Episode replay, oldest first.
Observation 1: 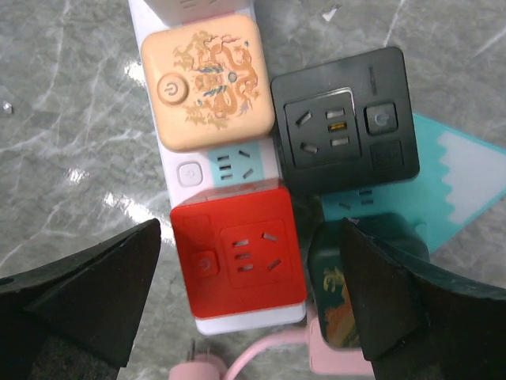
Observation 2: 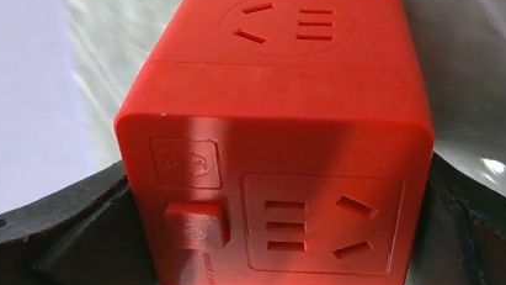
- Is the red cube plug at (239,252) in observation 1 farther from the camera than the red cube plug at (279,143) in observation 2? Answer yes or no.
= Yes
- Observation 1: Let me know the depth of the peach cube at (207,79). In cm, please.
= 14.2
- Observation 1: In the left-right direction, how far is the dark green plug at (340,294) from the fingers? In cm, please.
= right: 4.5
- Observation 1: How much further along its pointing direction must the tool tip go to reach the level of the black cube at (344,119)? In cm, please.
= 3.1
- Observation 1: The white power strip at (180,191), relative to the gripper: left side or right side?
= left
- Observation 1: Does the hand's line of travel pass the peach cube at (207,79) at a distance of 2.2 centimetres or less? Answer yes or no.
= No
